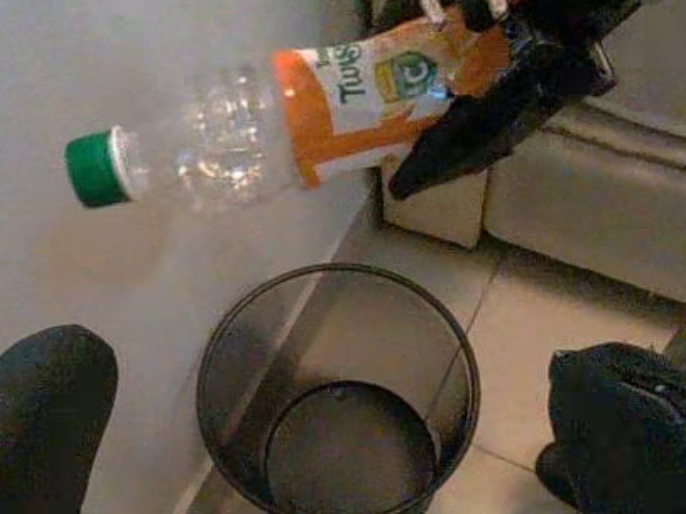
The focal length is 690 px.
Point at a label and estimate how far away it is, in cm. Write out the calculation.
Location: (360, 98)
Opposite edges: (287, 121), (504, 68)
Size in the image = sqrt((504 - 287)^2 + (121 - 68)^2) = 223 px
True size: about 7.8 cm
Distance from the camera = focal length * true size / size in the image = 690 * 7.8 / 223 = 24.1 cm
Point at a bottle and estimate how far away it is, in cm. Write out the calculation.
Location: (320, 115)
Opposite edges: (72, 177), (504, 66)
Size in the image = sqrt((504 - 72)^2 + (177 - 66)^2) = 446 px
True size: about 16.7 cm
Distance from the camera = focal length * true size / size in the image = 690 * 16.7 / 446 = 25.8 cm
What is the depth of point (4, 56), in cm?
33.2
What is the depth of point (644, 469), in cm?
7.9
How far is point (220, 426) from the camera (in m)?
0.701
